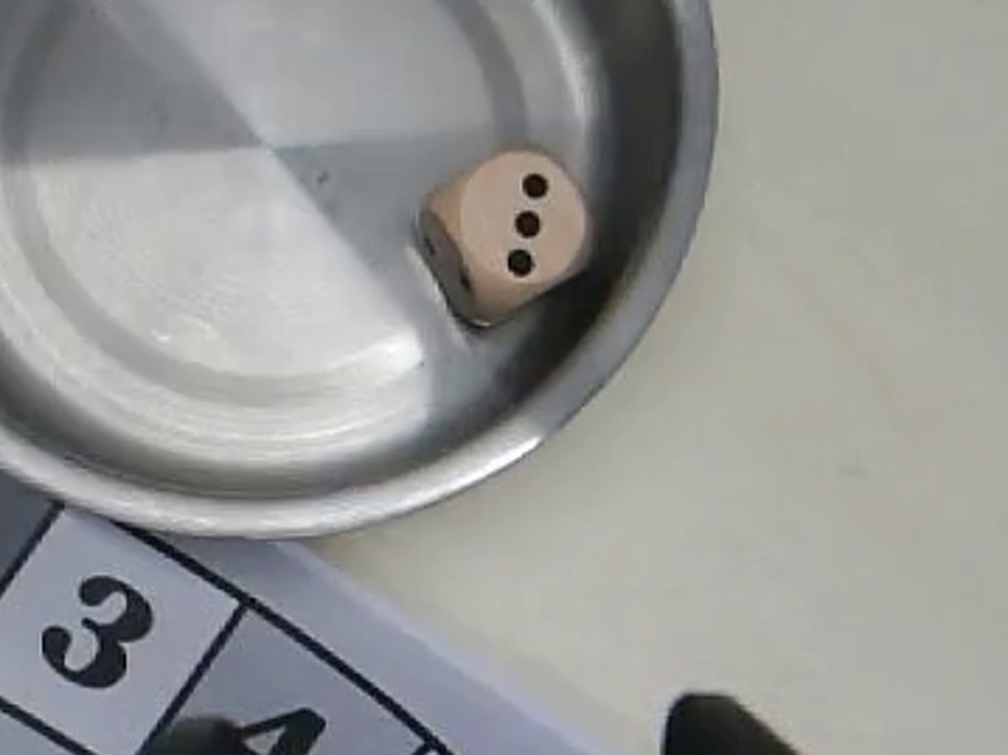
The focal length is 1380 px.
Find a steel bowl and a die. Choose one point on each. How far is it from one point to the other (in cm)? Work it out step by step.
Steel bowl: pixel (124, 122), depth ≈ 30.7 cm
Die: pixel (504, 231), depth ≈ 27.9 cm
Offset in the image plane ≈ 8.7 cm
Depth offset = 30.7 - 27.9 = 2.8 cm
Total distance = √(offset in the image plane² + depth offset²) = √(8.7² + 2.8²) = 9.1 cm
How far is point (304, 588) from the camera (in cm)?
30.0
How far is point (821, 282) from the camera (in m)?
0.315
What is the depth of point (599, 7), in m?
0.299
